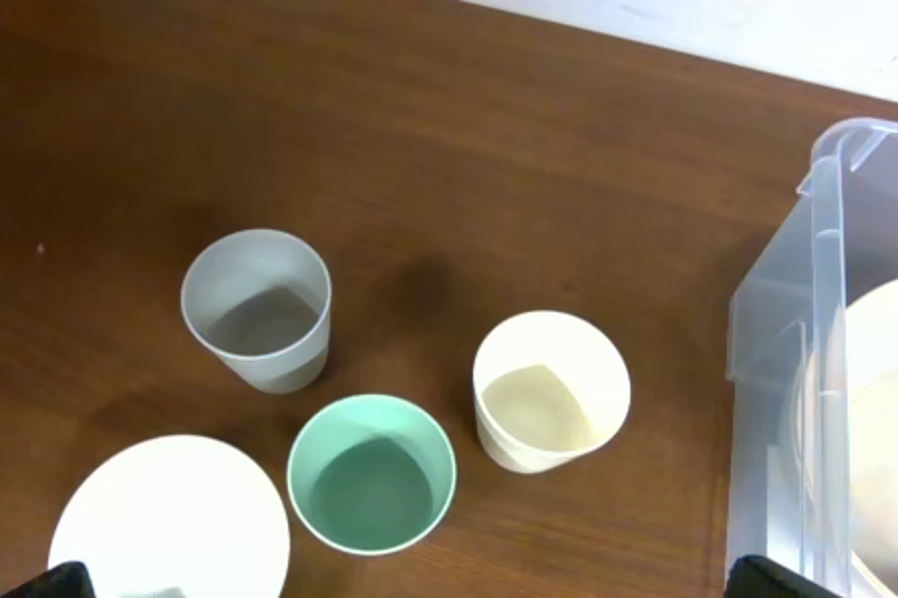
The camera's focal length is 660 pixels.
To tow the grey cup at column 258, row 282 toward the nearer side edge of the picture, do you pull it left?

yes

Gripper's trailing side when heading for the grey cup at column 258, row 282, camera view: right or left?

right

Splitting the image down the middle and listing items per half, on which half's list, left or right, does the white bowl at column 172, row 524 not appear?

right

